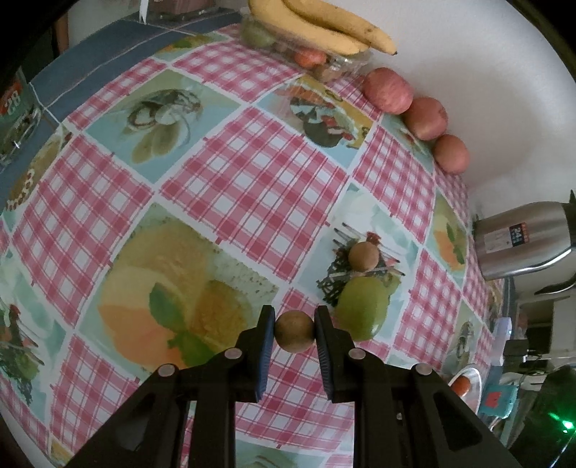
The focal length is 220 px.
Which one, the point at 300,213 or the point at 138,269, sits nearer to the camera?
the point at 138,269

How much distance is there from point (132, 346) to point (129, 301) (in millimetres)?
31

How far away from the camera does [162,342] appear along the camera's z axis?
0.399ft

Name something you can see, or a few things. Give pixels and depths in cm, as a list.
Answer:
- green mango (361, 309): 14.6 cm
- small brown round fruit (294, 331): 10.7 cm

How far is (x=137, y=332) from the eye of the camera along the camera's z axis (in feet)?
0.380

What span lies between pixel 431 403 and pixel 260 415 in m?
0.136

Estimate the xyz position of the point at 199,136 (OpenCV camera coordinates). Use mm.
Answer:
(-77, -99, 156)

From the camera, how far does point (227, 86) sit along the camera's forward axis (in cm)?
17.3

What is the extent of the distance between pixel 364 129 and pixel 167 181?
0.226 metres

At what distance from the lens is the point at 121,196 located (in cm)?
12.5

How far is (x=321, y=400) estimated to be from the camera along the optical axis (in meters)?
0.154

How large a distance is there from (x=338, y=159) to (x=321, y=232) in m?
0.083

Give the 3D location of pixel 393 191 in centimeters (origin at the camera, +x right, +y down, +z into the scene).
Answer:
(11.6, -7.1, 22.6)

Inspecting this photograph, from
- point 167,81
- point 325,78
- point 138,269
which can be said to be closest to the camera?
point 138,269

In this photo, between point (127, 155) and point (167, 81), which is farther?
point (167, 81)

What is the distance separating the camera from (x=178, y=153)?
0.147 meters

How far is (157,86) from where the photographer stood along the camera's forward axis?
14.5cm

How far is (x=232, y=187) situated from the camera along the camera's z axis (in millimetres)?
160
